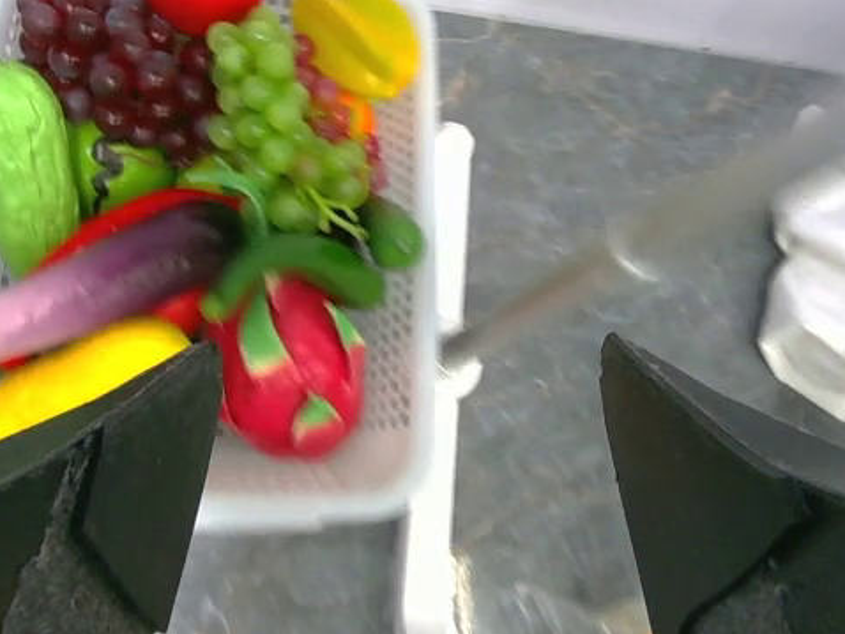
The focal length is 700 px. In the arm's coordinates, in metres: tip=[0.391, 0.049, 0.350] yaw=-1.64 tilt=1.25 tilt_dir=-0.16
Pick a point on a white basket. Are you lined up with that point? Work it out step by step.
White basket: at (255, 491)
Where the gripper would land, going straight down: (288, 465)
Gap right in the image ≈ -0.020 m
Gap up in the image ≈ -0.016 m
Image right, in the arm's axes = (cos(yaw), sin(yaw)) = (cos(-1.64), sin(-1.64)) = (-0.069, -0.998)
Image up, in the arm's axes = (-sin(yaw), cos(yaw)) = (0.998, -0.069)
Move = gap right × image right + gap up × image up = -0.020 × (-0.069, -0.998) + (-0.016) × (0.998, -0.069) = (-0.015, 0.021) m
Target = tip + move = (0.391, 0.049) + (-0.015, 0.021) = (0.376, 0.070) m
Distance to move = √((-0.015)² + 0.021²) = 0.026 m
Lined up (within 0.02 m)? 0.026 ≥ 0.02, so no
